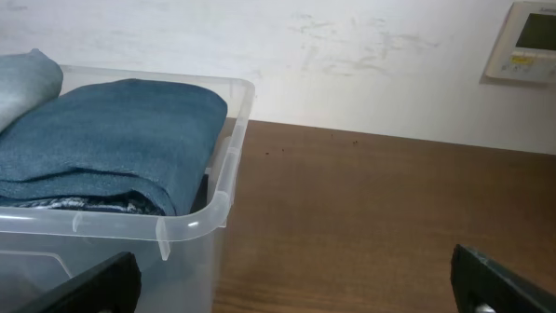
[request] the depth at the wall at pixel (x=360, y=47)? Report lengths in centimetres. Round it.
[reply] about 56 centimetres
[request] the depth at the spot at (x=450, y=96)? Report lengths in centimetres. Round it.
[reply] about 58 centimetres
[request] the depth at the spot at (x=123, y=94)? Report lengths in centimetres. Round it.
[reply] about 34 centimetres
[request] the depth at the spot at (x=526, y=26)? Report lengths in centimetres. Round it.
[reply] about 51 centimetres
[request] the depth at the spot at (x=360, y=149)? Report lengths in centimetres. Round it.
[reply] about 56 centimetres
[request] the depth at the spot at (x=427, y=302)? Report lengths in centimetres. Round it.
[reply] about 29 centimetres
